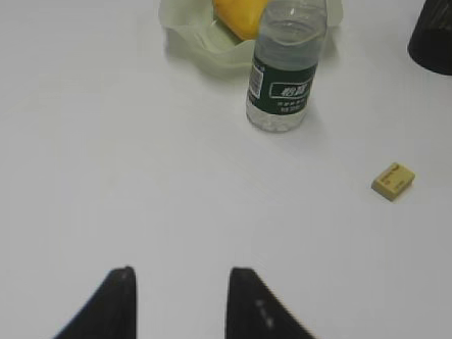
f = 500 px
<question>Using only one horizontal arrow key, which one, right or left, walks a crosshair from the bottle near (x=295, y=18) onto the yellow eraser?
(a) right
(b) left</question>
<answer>a</answer>
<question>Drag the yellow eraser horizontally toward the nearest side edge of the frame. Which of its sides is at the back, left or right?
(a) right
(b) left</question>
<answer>b</answer>
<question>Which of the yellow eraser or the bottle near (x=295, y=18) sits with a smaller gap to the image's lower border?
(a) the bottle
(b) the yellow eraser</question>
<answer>b</answer>
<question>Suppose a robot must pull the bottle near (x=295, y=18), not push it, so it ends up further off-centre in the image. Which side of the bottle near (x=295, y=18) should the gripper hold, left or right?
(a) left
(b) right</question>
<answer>b</answer>
